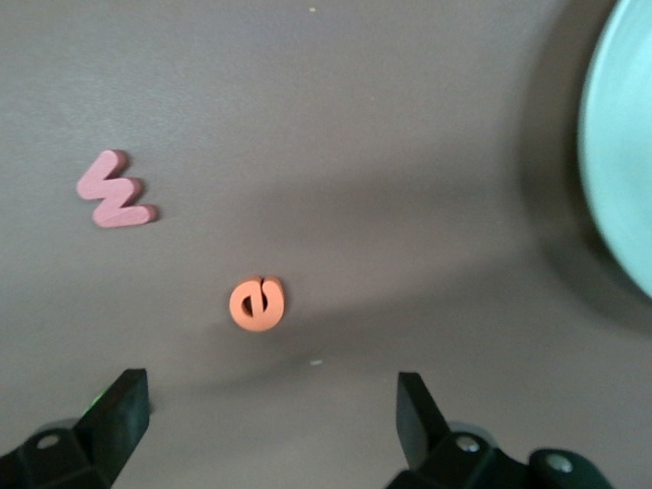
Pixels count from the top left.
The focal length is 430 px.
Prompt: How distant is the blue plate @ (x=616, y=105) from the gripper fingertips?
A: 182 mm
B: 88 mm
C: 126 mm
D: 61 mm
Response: A: 182 mm

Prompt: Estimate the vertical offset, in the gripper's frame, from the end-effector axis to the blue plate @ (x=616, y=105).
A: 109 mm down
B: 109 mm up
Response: B: 109 mm up

